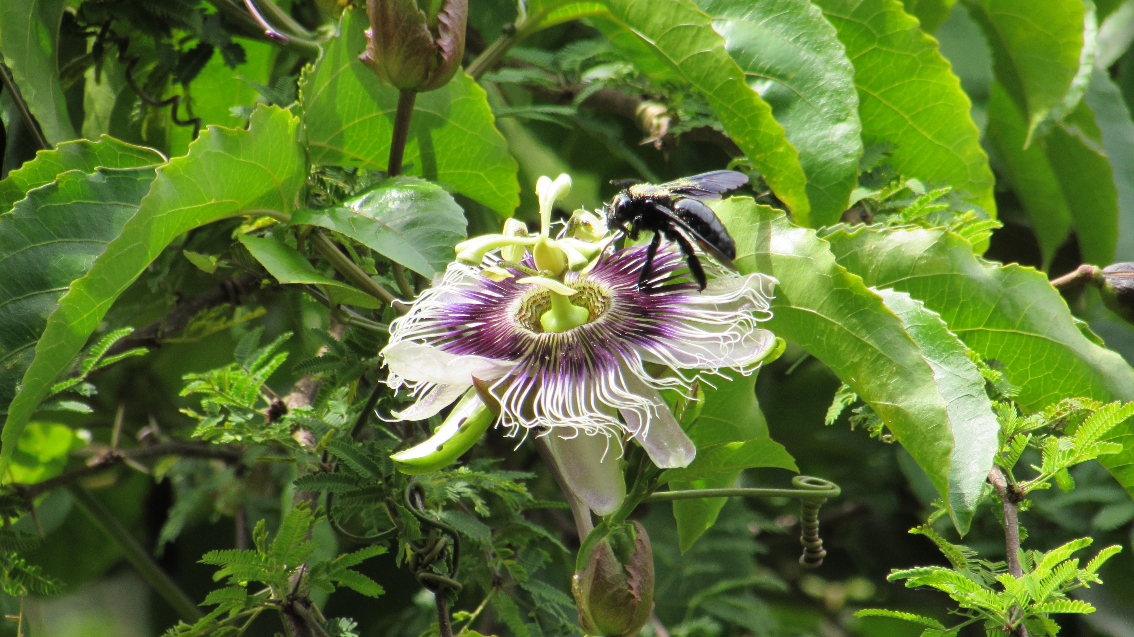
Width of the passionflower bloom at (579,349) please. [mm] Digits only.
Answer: 67
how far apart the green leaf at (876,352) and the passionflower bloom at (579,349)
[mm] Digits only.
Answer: 54
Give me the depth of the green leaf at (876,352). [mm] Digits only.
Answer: 204
